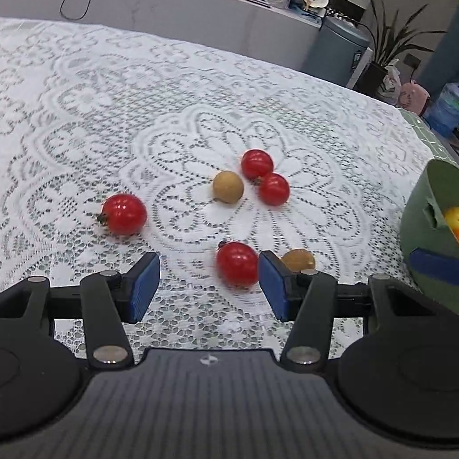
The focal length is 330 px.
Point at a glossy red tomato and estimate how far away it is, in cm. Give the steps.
Location: (124, 213)
Opposite edges: (106, 199), (140, 228)
Span in pixels = sqrt((140 - 106)^2 + (228 - 199)^2) = 45 px
Real span ≈ 3.0 cm
Depth = focal length * real span / span in pixels = 330 * 3.0 / 45 = 22.0 cm
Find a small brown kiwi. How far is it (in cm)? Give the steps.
Location: (227, 185)
Opposite edges: (228, 171), (228, 203)
Span in pixels = 203 - 171 = 32 px
Real span ≈ 2.7 cm
Depth = focal length * real span / span in pixels = 330 * 2.7 / 32 = 27.8 cm
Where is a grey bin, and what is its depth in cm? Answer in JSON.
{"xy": [337, 50], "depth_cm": 138.2}
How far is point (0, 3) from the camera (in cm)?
115.6
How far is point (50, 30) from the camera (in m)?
0.425
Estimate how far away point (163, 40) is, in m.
0.493
